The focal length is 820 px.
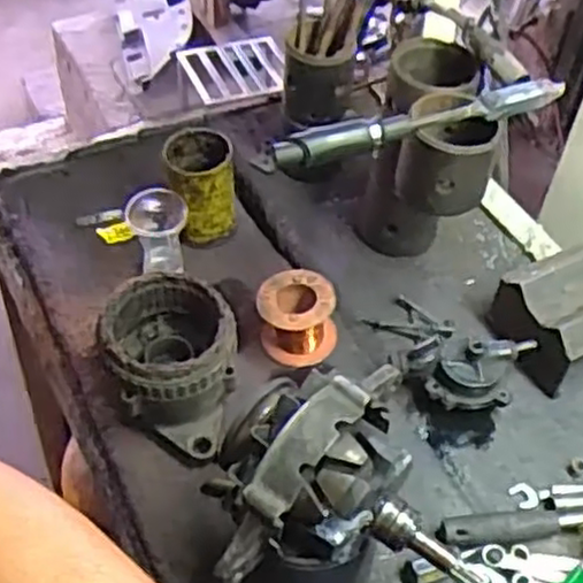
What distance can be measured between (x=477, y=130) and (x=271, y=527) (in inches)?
17.56

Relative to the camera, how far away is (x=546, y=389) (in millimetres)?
826

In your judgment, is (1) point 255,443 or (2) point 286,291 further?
(2) point 286,291

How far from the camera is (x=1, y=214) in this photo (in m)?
1.015

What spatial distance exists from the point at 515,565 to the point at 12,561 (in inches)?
19.22

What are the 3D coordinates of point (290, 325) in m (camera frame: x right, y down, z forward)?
(-0.001, 0.036, 0.842)

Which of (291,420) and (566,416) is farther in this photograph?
(566,416)

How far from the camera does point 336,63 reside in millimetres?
949

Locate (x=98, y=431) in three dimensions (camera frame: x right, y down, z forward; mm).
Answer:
(-188, 138, 804)

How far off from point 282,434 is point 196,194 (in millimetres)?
452

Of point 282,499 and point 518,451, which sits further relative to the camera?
point 518,451

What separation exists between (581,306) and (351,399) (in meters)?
0.404

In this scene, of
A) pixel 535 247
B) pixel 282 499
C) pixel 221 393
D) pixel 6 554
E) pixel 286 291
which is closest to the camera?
pixel 6 554

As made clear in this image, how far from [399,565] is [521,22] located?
7.427ft

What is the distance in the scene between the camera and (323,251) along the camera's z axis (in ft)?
3.274

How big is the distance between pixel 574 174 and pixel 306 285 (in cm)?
48.0

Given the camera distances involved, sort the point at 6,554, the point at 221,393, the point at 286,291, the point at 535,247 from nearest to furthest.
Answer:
the point at 6,554 < the point at 221,393 < the point at 286,291 < the point at 535,247

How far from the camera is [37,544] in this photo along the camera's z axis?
1.277 ft

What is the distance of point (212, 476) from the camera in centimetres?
78.4

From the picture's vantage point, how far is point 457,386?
31.87 inches

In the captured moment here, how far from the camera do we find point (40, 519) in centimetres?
40.3

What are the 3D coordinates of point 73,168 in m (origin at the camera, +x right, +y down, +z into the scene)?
(-0.270, -0.150, 1.050)

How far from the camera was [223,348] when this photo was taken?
76.8cm
